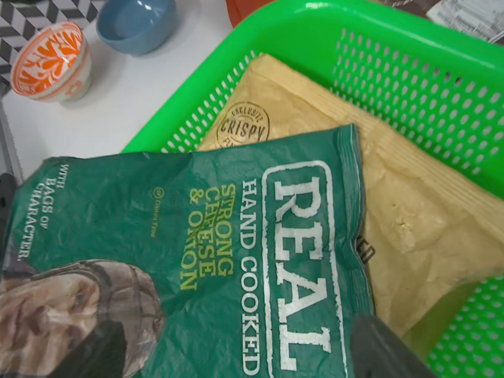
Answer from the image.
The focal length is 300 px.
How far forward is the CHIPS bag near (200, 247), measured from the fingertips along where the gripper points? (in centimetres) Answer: 10.1 centimetres.
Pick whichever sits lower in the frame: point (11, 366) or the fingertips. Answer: Point (11, 366).
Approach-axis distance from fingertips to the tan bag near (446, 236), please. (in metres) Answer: 0.070 metres.
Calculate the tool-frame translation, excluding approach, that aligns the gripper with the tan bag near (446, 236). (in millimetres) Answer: Right by 120 millimetres; down by 24 millimetres.
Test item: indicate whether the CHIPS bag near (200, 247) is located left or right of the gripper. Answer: Left.
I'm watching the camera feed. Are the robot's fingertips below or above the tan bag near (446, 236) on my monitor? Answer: Below.
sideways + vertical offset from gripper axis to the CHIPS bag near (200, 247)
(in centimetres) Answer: Left by 1.7 centimetres; down by 6.2 centimetres.
